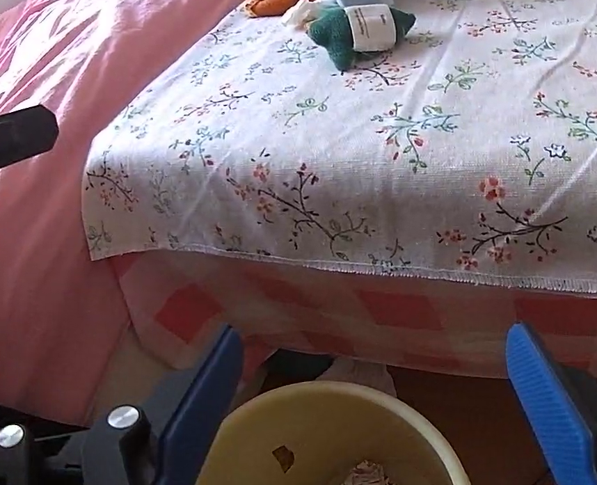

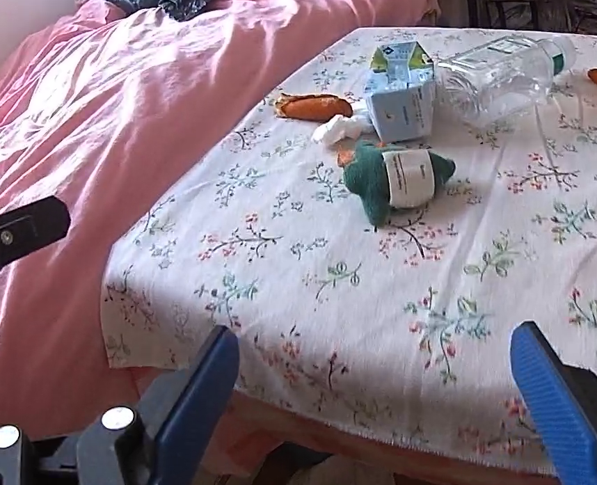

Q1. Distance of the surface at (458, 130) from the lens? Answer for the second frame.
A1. The depth is 32.8 cm.

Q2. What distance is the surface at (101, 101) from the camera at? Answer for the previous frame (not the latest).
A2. It's roughly 34.7 cm from the lens.

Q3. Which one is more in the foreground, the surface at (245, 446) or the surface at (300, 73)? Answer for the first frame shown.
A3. The surface at (300, 73), it seems.

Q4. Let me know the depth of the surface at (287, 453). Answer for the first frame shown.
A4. About 38.6 cm from the camera.

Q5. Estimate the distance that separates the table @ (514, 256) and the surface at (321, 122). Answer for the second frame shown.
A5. Close to 23.5 cm.

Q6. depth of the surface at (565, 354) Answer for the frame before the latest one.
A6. It's about 26.2 cm away.

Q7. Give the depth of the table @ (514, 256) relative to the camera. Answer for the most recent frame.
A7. Maybe 21.9 cm.

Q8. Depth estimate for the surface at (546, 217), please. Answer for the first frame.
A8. It's 16.1 cm away.

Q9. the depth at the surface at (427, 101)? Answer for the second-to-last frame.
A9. Around 21.1 cm.

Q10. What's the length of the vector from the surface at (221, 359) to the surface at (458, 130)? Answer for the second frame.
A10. They're about 29.8 cm apart.

